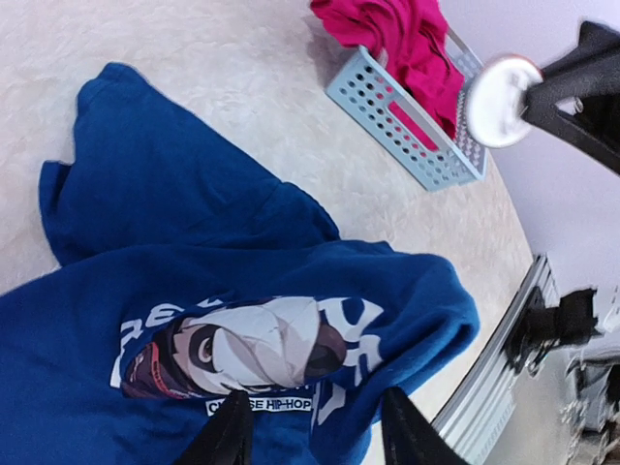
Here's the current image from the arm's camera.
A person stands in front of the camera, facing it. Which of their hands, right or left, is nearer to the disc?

left

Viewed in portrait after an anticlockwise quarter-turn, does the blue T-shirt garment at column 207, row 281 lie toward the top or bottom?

bottom

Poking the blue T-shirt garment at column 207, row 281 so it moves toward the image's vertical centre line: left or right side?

left

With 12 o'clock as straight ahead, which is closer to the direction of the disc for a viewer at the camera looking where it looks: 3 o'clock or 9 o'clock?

3 o'clock

